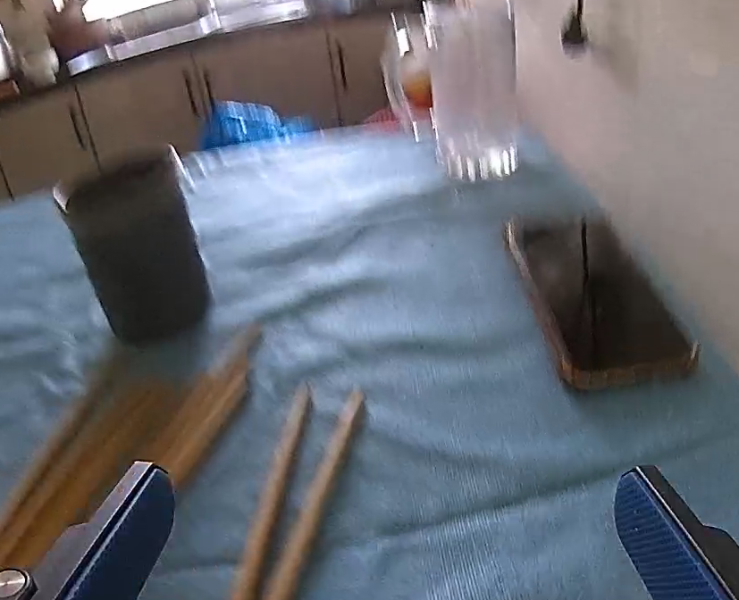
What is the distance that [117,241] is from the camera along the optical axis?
29.7cm

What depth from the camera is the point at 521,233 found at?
38.9 centimetres

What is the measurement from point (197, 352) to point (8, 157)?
1.57 meters

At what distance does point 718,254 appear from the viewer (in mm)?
436

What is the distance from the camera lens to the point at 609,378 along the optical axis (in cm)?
26.5

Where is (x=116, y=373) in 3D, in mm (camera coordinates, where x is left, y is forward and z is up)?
(160, 320, -46)

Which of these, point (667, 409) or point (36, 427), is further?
point (36, 427)

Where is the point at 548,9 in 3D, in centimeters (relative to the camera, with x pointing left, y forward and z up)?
(-26.2, 70.8, 43.7)

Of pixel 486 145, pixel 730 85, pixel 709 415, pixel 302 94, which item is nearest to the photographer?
pixel 709 415

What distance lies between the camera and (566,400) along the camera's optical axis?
0.869 ft

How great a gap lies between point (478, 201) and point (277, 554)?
1.105 ft

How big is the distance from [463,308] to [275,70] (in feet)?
4.14

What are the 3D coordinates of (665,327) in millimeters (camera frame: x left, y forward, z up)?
(-170, 284, -15)

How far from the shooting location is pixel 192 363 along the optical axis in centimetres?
32.1

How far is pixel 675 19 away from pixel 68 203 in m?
0.54

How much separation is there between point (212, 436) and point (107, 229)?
0.437 feet

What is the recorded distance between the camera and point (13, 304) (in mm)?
408

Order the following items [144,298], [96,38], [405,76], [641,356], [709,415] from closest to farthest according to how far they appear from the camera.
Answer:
[709,415], [641,356], [144,298], [405,76], [96,38]

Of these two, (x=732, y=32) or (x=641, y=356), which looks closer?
(x=641, y=356)

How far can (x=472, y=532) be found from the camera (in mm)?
211

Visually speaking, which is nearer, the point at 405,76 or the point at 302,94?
the point at 405,76

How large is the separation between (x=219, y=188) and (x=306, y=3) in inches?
53.42

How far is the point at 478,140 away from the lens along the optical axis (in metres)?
0.49
